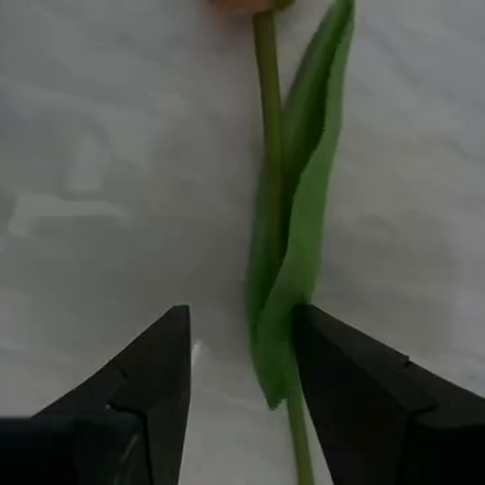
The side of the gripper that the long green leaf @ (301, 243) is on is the right.
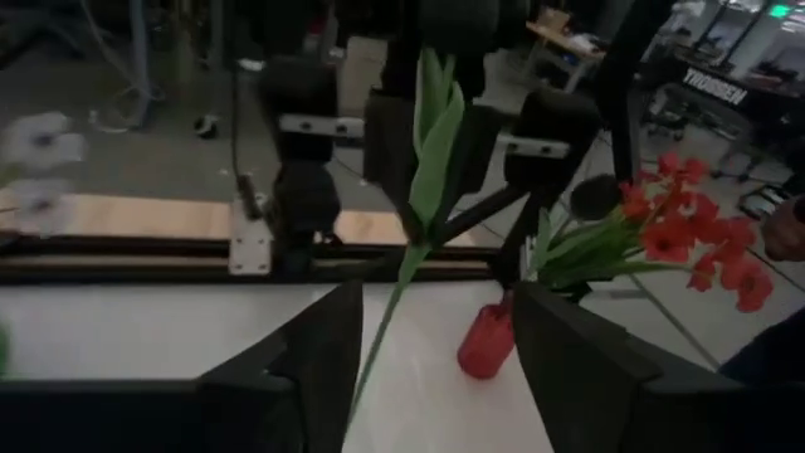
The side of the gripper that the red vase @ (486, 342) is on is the right.
